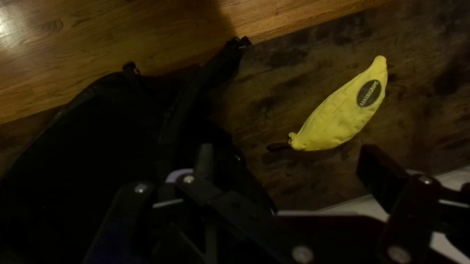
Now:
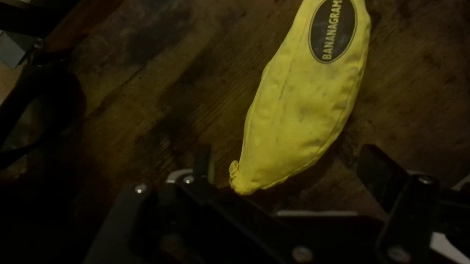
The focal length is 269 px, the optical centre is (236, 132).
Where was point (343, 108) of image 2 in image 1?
[358, 128]
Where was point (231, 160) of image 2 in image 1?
[290, 131]
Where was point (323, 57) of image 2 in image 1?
[360, 104]
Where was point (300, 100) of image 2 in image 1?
[342, 117]
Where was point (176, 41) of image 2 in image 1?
[293, 64]
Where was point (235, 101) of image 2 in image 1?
[306, 104]
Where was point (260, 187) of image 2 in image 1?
[305, 148]
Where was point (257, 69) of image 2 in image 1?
[323, 93]
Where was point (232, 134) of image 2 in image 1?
[297, 119]
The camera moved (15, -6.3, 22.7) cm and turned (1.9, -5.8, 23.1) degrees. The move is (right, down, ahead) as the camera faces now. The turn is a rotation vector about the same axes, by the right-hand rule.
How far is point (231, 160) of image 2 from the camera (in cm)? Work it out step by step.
Same point in image 1: (290, 131)
Lens distortion: small
Without the rotation = (290, 131) rotated by (-1.9, 5.8, -23.1) degrees = (315, 113)
Shift in x = 315 - 231 = 84 px
Pixels from centre = 315 - 236 = 79 px
Depth = (focal length * move right - pixels from centre * move ahead) / shift = (269 * 15 - 79 * 22.7) / 84 = (4035 - 1793.3) / 84 = 2241.7 / 84 = 26.7 cm
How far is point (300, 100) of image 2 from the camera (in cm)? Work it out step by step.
Same point in image 1: (342, 117)
Lens distortion: small
Without the rotation = (342, 117) rotated by (-1.9, 5.8, -23.1) degrees = (360, 78)
Shift in x = 360 - 300 = 60 px
Pixels from centre = 360 - 236 = 124 px
Depth = (focal length * move right - pixels from centre * move ahead) / shift = (269 * 15 - 124 * 22.7) / 60 = (4035 - 2814.8) / 60 = 1220.2 / 60 = 20.3 cm
